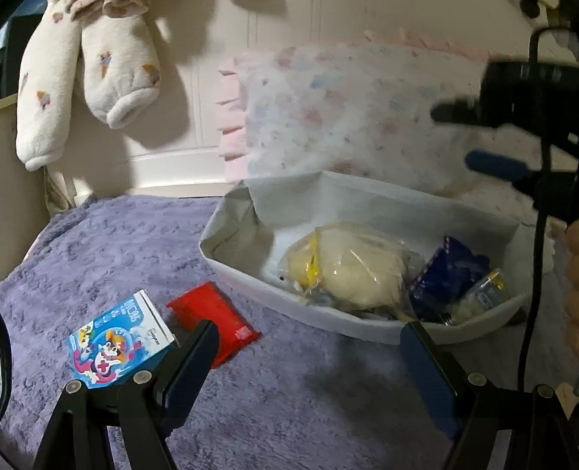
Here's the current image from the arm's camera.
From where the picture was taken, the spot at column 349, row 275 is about 20.1 centimeters away.
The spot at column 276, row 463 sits 14.6 centimeters from the camera.
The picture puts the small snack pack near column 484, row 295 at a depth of 20.7 centimeters.
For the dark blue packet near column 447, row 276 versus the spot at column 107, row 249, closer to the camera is the dark blue packet near column 447, row 276.
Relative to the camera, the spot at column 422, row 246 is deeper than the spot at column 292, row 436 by 14.0 centimeters.
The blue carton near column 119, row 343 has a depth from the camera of 17.6 centimeters.
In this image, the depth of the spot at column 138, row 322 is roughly 19.6 centimeters.
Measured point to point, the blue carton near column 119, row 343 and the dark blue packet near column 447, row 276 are 31.0 centimeters apart.
